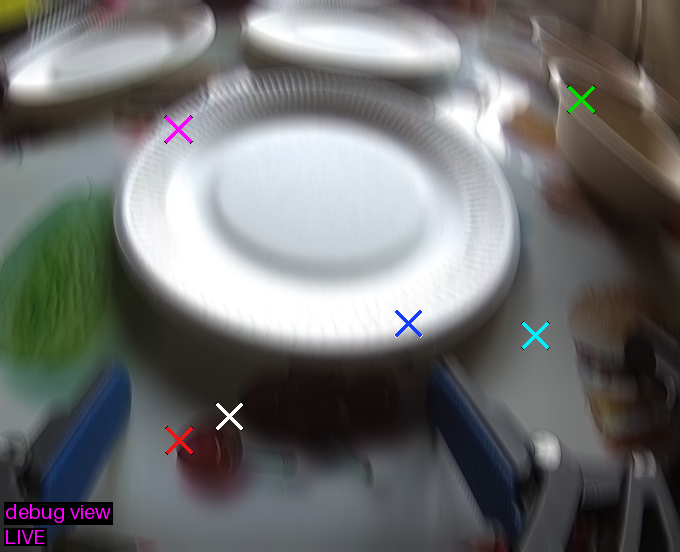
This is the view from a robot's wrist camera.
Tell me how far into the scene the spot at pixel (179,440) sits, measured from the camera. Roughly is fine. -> 10 centimetres
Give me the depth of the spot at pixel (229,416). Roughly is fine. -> 11 centimetres
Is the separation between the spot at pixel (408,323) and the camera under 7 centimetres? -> no
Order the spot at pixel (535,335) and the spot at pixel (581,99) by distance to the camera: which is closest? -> the spot at pixel (535,335)
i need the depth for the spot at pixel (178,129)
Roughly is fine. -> 18 centimetres
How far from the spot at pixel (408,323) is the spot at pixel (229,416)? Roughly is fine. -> 6 centimetres
